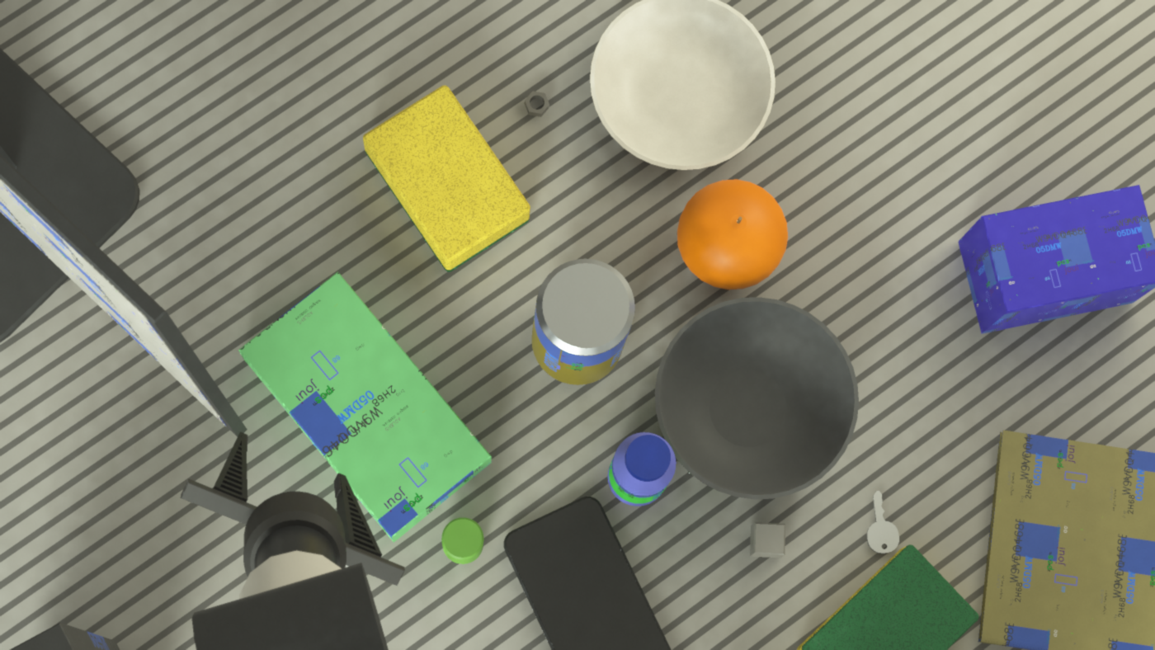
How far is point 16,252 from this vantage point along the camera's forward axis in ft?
4.98

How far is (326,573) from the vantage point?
1.05 meters

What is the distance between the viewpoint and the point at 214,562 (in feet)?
4.89

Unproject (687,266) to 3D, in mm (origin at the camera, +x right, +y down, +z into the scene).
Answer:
(78, -42, 1516)

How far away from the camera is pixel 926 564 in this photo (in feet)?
4.87

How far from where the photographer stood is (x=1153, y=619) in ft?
4.93

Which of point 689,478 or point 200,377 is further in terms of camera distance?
point 689,478

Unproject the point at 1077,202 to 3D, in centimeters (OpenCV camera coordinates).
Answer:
(35.1, -8.6, 149.3)

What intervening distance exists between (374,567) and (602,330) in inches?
10.93

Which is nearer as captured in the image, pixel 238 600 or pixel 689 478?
pixel 238 600

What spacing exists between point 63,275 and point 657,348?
16.84 inches

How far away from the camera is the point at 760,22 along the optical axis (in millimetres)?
1589

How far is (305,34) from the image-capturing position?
157.1 centimetres

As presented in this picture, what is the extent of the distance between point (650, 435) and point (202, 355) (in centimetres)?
33.5

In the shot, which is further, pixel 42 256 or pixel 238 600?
pixel 42 256

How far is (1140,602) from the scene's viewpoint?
4.941 ft

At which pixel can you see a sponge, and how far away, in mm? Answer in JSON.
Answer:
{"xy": [446, 178], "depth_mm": 1517}

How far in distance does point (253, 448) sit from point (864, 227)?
47.1 centimetres

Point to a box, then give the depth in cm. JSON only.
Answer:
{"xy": [1059, 258], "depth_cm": 148.4}
